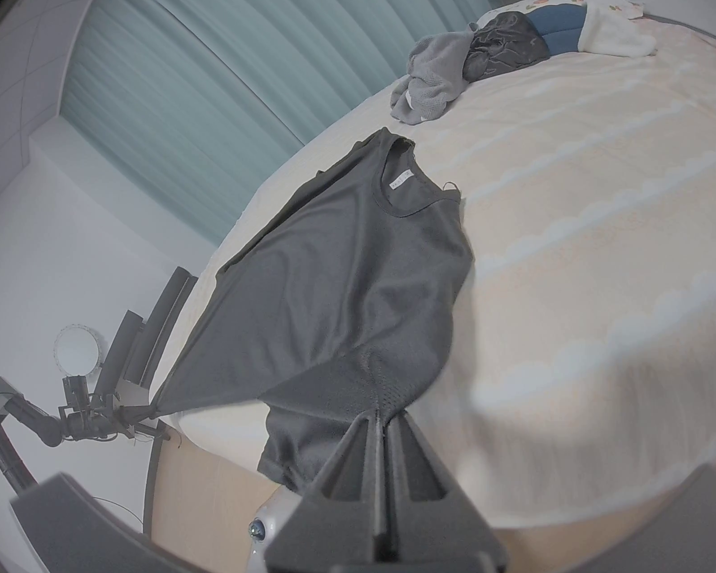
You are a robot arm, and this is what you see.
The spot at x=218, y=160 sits 173 cm from the camera.
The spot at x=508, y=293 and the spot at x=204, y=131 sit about 233 cm from each other.
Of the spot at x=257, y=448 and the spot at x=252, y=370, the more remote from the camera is the spot at x=252, y=370.
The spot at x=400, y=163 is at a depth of 29 cm.
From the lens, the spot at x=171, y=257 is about 209 cm away.
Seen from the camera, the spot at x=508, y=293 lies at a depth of 12 cm.
